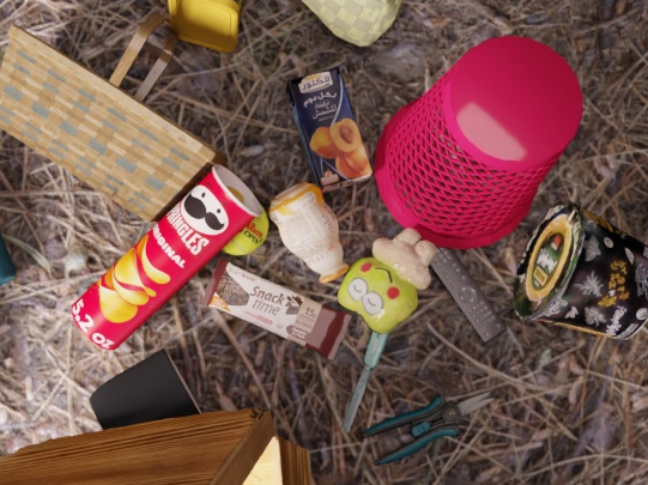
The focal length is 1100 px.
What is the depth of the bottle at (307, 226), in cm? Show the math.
Opposite edges: (286, 188), (336, 279)
Real size across the line of sight ≈ 11.2 cm
Size in the image = √((336 - 286)² + (279 - 188)²) = 104 px
Depth = focal length × real size / size in the image = 1100 × 11.2 / 104 = 118.5 cm
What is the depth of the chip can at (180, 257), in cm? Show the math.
Opposite edges: (82, 331), (246, 185)
Real size across the line of sight ≈ 22.9 cm
Size in the image = √((246 - 82)² + (331 - 185)²) = 220 px
Depth = focal length × real size / size in the image = 1100 × 22.9 / 220 = 114.5 cm
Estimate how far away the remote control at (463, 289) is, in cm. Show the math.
Opposite edges: (436, 249), (495, 337)
Real size across the line of sight ≈ 11.6 cm
Size in the image = √((495 - 436)² + (337 - 249)²) = 106 px
Depth = focal length × real size / size in the image = 1100 × 11.6 / 106 = 120.4 cm
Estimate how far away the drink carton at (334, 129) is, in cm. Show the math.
Opposite edges: (312, 73), (346, 185)
Real size across the line of sight ≈ 13.0 cm
Size in the image = √((346 - 312)² + (185 - 73)²) = 117 px
Depth = focal length × real size / size in the image = 1100 × 13.0 / 117 = 122.2 cm
